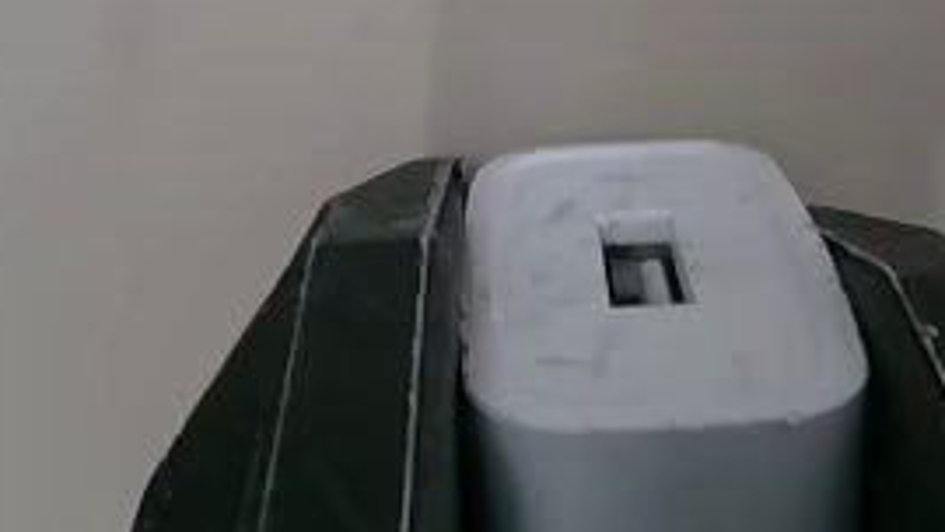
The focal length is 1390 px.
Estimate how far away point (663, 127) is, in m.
0.11
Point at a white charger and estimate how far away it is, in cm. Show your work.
Position in the image: (663, 344)
Edge pixels: (477, 521), (855, 521)
Size in pixels = 855 - 477 = 378 px
Actual size ≈ 2.1 cm
Depth = focal length × actual size / size in pixels = 1390 × 2.1 / 378 = 7.7 cm
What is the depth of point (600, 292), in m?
0.08
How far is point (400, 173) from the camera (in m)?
0.09
